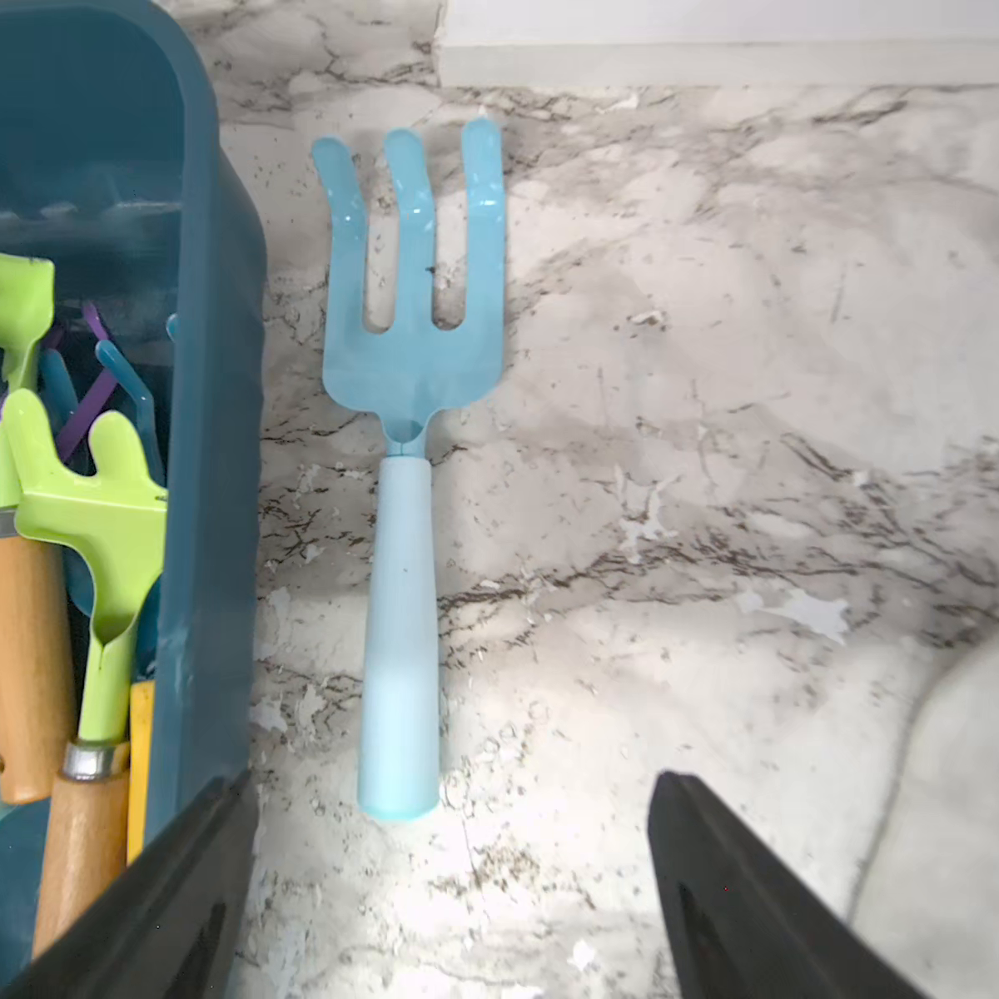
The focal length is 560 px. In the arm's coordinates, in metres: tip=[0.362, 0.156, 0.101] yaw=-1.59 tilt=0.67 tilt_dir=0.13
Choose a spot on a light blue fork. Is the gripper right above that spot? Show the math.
Light blue fork: at (425, 369)
Where the gripper would land: (472, 721)
Gap right in the picture ≈ -0.015 m
Gap up in the picture ≈ 0.109 m
Picture right, in the arm's axes = (cos(yaw), sin(yaw)) = (cos(-1.59), sin(-1.59)) = (-0.019, -1.000)
Picture up, in the arm's axes = (-sin(yaw), cos(yaw)) = (1.000, -0.019)
Move = gap right * picture right + gap up * picture up = -0.015 * (-0.019, -1.000) + 0.109 * (1.000, -0.019) = (0.109, 0.013) m
Target = tip + move = (0.362, 0.156) + (0.109, 0.013) = (0.471, 0.169) m
Distance to move = sqrt(0.109^2 + 0.013^2) = 0.110 m
Lined up (within 0.02 m)? 0.110 >= 0.02, so no
